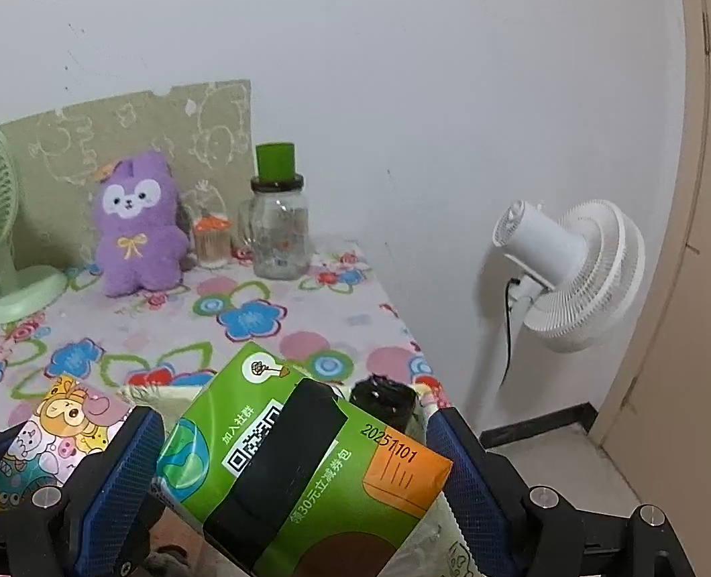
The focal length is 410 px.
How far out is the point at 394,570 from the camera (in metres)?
0.214

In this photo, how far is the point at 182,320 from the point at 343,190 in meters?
0.355

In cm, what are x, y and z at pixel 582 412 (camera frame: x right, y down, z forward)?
(81.6, 41.9, 125.5)

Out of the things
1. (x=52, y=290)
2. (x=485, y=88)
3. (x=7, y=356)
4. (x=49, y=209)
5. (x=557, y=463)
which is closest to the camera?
(x=7, y=356)

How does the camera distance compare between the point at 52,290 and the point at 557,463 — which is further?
the point at 557,463

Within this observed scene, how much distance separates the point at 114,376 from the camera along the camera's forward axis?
1.218ft

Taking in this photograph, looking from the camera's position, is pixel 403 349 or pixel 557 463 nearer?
pixel 403 349

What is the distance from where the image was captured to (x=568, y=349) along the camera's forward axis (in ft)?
2.142

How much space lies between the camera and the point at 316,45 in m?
0.568

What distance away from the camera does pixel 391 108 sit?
2.116 ft

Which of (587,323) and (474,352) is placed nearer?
(587,323)

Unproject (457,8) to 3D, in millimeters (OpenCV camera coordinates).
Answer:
(194, -482, 582)

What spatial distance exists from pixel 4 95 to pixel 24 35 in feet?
0.362

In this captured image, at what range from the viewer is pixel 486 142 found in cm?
71.1

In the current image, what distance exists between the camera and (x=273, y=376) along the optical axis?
114 mm

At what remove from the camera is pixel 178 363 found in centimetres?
40.1

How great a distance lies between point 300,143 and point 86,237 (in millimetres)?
405

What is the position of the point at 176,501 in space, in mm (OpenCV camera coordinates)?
(-46, 57, 92)

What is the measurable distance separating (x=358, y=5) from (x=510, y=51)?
0.293 meters

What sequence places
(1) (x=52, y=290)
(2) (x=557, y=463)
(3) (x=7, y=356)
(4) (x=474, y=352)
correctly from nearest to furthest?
(3) (x=7, y=356) < (1) (x=52, y=290) < (4) (x=474, y=352) < (2) (x=557, y=463)

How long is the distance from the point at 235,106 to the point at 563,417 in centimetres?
132.2

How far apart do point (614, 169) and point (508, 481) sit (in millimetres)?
977

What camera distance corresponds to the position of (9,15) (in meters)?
0.379
